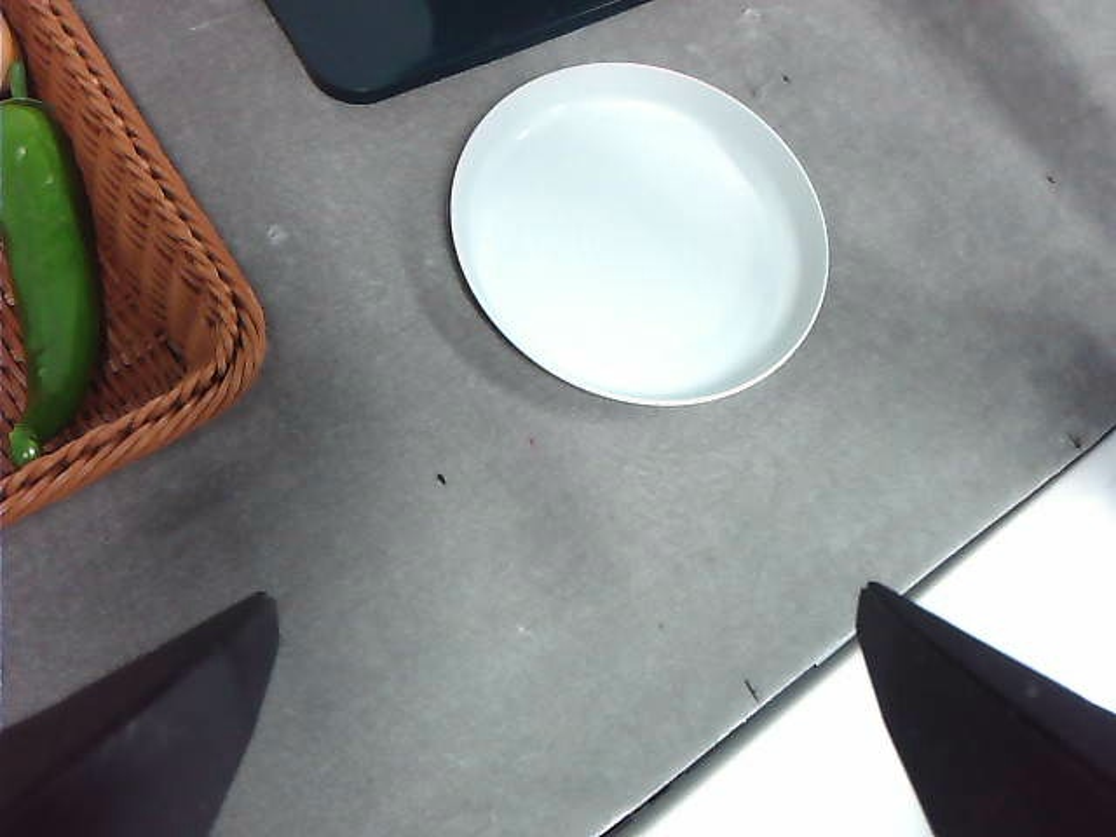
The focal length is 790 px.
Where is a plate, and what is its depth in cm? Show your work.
Location: (640, 232)
Edge pixels: (460, 154), (817, 313)
Size in the image = sqrt((817 - 460)^2 + (313 - 154)^2) = 391 px
Physical size: about 18.8 cm
Depth = focal length * physical size / size in the image = 790 * 18.8 / 391 = 38.0 cm
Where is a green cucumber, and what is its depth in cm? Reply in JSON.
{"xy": [44, 262], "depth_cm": 30.5}
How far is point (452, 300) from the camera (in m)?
0.370
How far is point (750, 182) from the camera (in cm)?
41.5
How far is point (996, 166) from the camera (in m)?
0.460
